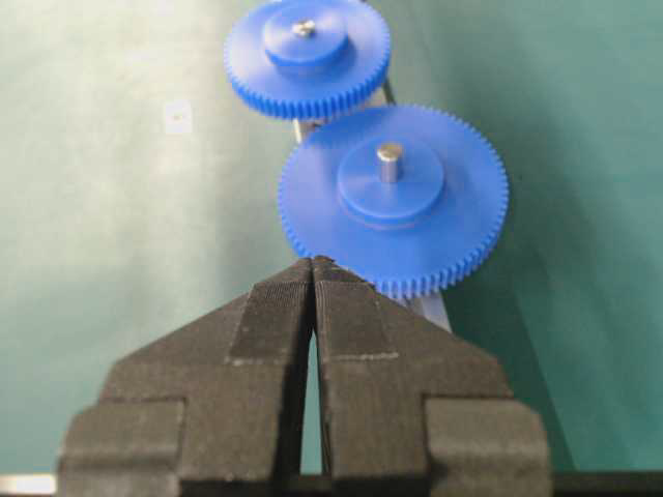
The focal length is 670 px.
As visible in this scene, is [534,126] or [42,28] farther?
[42,28]

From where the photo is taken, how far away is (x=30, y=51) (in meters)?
0.53

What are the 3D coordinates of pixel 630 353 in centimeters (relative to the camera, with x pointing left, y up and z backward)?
(-15.6, -4.9, -34.7)

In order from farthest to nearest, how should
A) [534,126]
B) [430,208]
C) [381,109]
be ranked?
[534,126]
[381,109]
[430,208]

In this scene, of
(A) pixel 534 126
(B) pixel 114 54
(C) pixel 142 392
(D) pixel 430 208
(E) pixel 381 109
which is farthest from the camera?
(B) pixel 114 54

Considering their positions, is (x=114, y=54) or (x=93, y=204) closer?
(x=93, y=204)

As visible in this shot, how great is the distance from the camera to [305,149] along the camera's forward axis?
37.0 centimetres

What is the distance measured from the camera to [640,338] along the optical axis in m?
0.35

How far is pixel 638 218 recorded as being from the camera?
1.275 feet

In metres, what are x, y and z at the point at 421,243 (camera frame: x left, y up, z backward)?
(-0.046, 0.007, -0.333)

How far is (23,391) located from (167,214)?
133mm

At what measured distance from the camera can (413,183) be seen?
0.34m

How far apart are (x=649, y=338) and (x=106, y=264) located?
1.018ft

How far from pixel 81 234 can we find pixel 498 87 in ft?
0.95

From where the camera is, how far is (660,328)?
352mm

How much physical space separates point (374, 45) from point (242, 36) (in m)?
0.08

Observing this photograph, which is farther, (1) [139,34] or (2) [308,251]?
(1) [139,34]

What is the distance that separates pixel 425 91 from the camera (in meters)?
0.46

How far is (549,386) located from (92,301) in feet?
0.85

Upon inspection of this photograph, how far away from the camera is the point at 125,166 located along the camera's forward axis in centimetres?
45.1

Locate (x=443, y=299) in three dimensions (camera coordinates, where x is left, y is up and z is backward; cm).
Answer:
(-6.5, -2.3, -37.4)

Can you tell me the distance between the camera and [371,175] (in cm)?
34.6

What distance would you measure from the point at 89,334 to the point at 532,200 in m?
0.27
